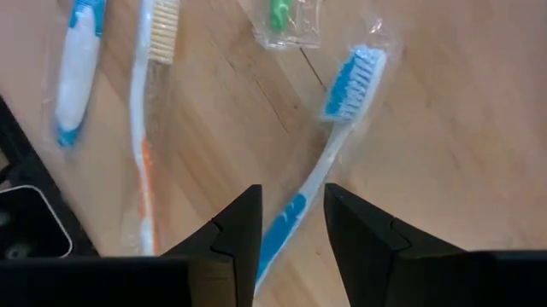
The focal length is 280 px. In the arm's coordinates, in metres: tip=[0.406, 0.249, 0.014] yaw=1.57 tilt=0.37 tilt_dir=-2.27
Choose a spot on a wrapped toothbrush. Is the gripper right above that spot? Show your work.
Wrapped toothbrush: pixel (308, 192)
Going straight down, the gripper lands at: (304, 191)
Gap right in the image: about 0.002 m
Gap up in the image: about 0.000 m
Image right, in the arm's axes = (cos(yaw), sin(yaw)) = (cos(1.57), sin(1.57)) = (0.001, 1.000)
Image up, in the arm's axes = (-sin(yaw), cos(yaw)) = (-1.000, 0.001)
Move = gap right * image right + gap up * image up = 0.002 * (0.001, 1.000) + 0.000 * (-1.000, 0.001) = (0.000, 0.002) m
New position = tip + move = (0.406, 0.249) + (0.000, 0.002) = (0.406, 0.251) m
Distance to move = sqrt(0.000^2 + 0.002^2) = 0.002 m
Lined up (within 0.02 m)? 0.002 < 0.02, so yes
